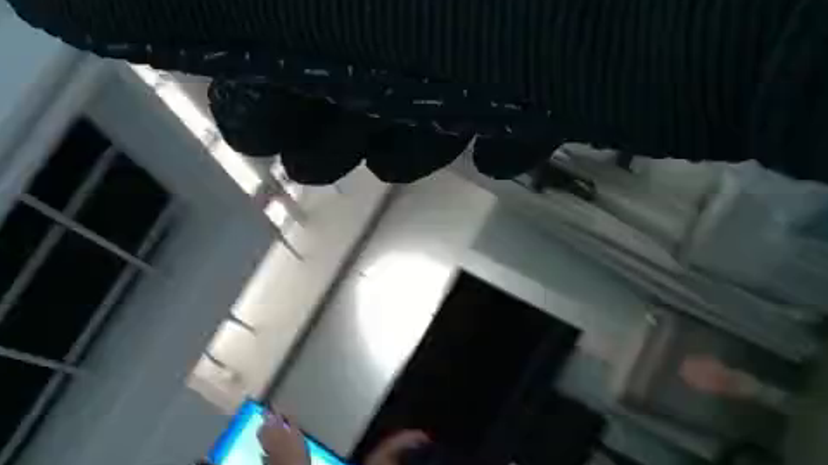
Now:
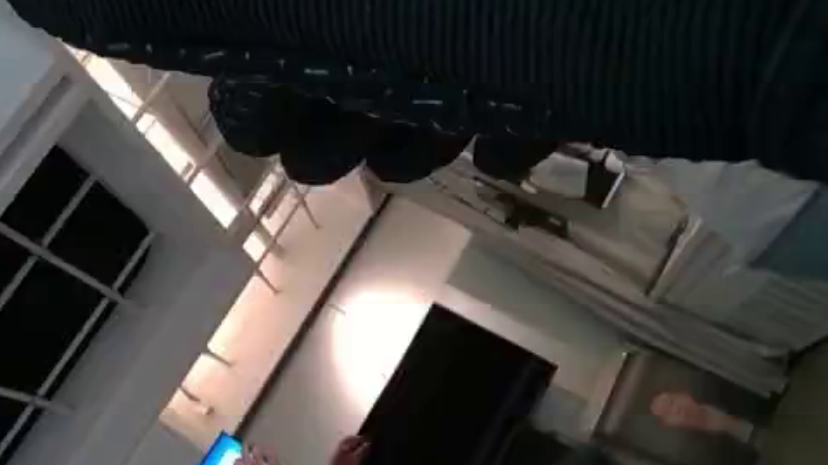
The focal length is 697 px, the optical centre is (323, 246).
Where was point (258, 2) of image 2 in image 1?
on the gripper
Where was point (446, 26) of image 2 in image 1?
on the gripper
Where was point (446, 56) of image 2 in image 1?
on the gripper
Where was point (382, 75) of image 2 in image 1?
on the gripper
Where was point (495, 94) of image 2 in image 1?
on the gripper
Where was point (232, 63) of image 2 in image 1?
on the gripper
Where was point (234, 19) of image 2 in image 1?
on the gripper
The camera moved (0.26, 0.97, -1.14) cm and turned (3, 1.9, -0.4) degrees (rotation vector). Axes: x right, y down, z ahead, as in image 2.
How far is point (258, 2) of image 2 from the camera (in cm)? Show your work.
Match in image 1: it moves with the camera, so can't triangulate
Depth by eye ≈ 6.9 cm
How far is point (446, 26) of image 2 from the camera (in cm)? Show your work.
Match in image 1: it moves with the camera, so can't triangulate
Depth by eye ≈ 6.2 cm
